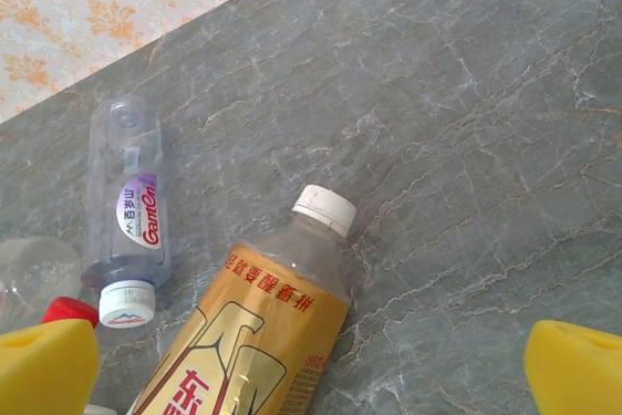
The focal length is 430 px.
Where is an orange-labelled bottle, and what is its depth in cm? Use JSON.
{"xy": [250, 348], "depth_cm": 17.8}
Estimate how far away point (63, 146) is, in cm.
46.1
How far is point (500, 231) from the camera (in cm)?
21.1
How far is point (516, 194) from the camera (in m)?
0.216
